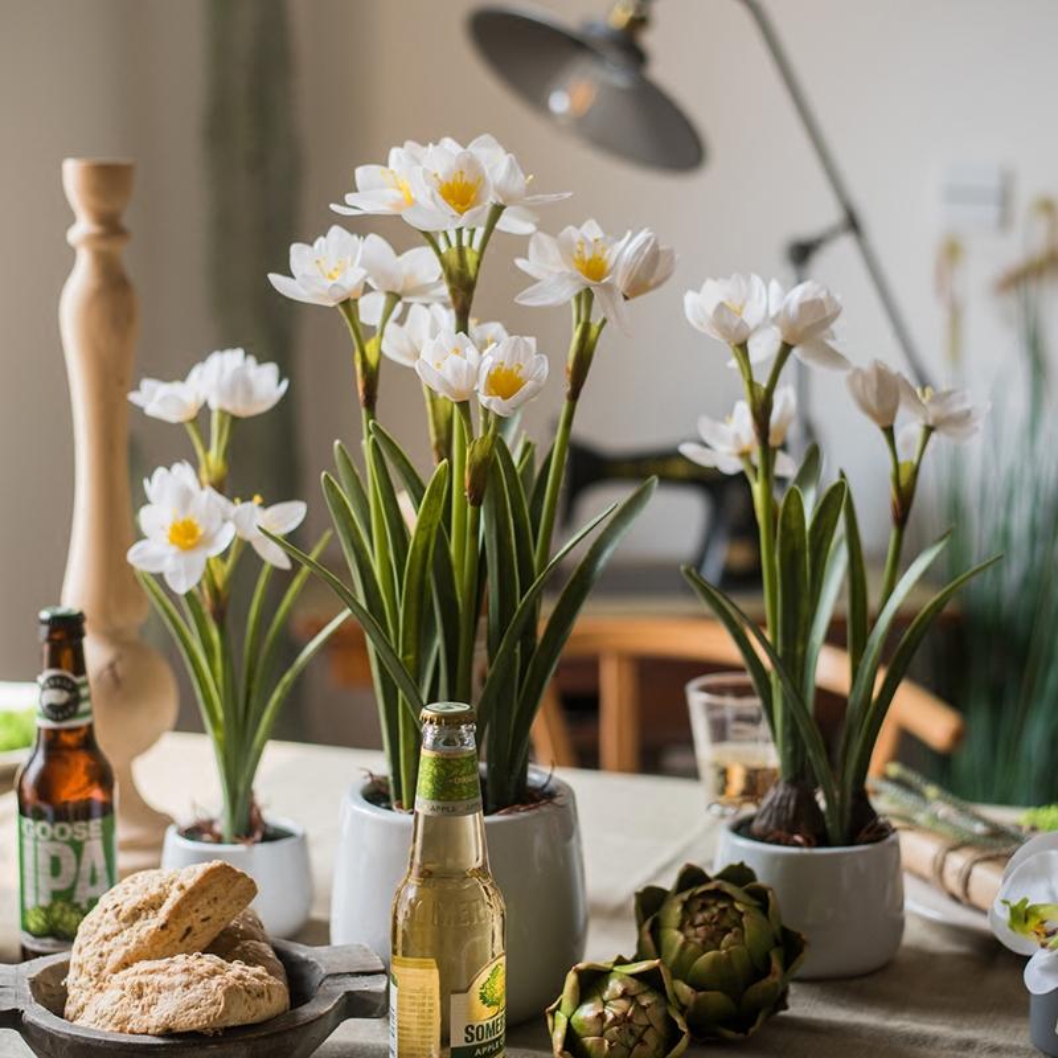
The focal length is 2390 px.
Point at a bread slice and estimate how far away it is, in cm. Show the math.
Position in the image: (185, 996)
Edges: (82, 1009), (286, 988)
Apparent size = √((286 − 82)² + (1009 − 988)²) = 205 px
Physical size ≈ 11.3 cm
Distance = focal length × physical size ÷ apparent size = 2390 × 11.3 ÷ 205 = 131.7 cm
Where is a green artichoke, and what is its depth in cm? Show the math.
Position in the image: (720, 948)
Edges: (677, 877), (763, 1022)
Apparent size = √((763 − 677)² + (1022 − 877)²) = 169 px
Physical size ≈ 10.2 cm
Distance = focal length × physical size ÷ apparent size = 2390 × 10.2 ÷ 169 = 144.2 cm
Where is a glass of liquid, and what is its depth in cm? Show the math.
Position in the image: (730, 741)
Edges: (718, 672), (743, 807)
Apparent size = √((743 − 718)² + (807 − 672)²) = 137 px
Physical size ≈ 10.5 cm
Distance = focal length × physical size ÷ apparent size = 2390 × 10.5 ÷ 137 = 183.2 cm
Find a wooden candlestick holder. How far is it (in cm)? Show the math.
Position in the image: (106, 497)
Edges: (85, 159), (132, 868)
Apparent size = √((132 − 85)² + (868 − 159)²) = 711 px
Physical size ≈ 51.7 cm
Distance = focal length × physical size ÷ apparent size = 2390 × 51.7 ÷ 711 = 173.8 cm
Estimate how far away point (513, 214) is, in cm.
148.1
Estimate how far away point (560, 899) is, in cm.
149.7
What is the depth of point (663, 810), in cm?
198.5
